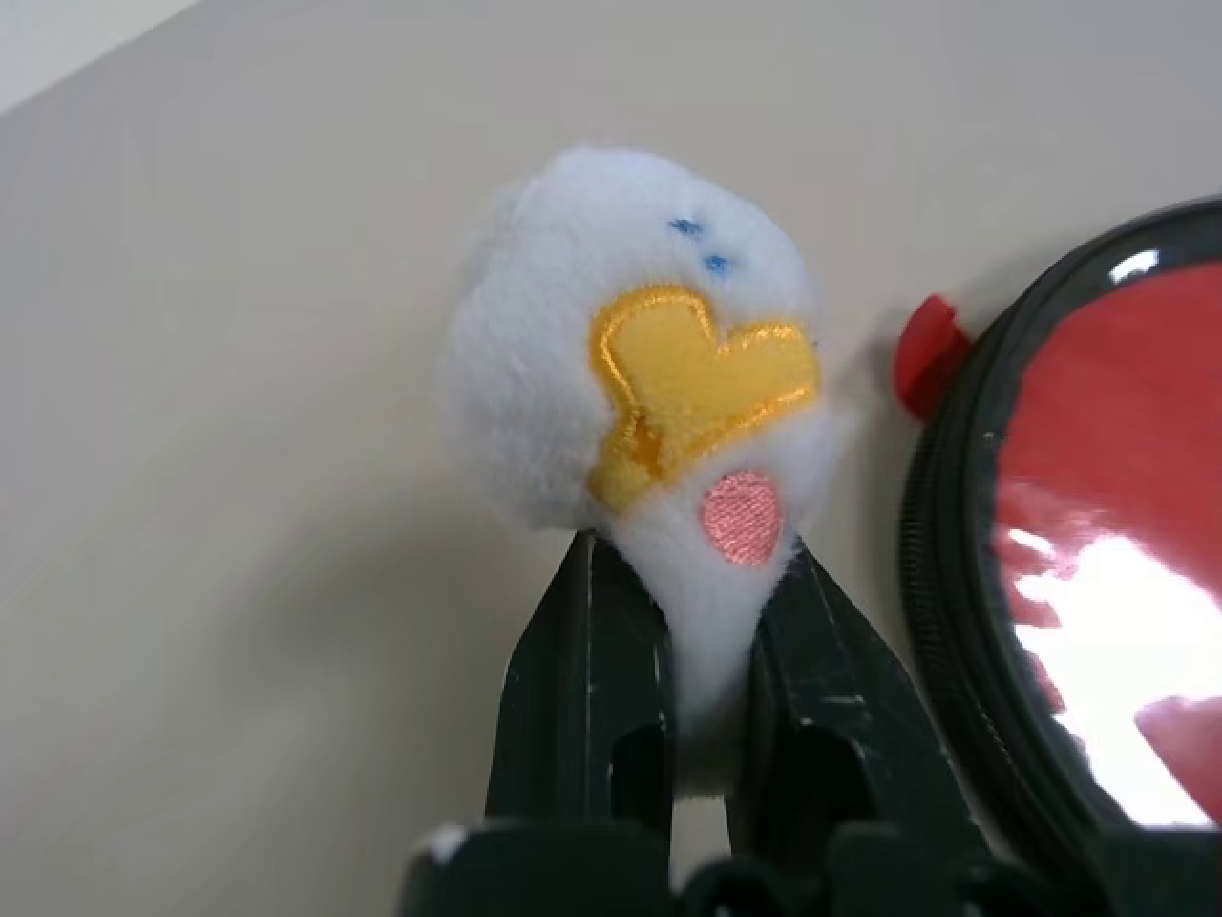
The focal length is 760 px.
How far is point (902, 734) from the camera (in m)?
0.06
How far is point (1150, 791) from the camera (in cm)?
12.4
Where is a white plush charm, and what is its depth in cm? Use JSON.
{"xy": [631, 373], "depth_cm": 7.2}
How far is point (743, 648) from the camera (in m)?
0.07
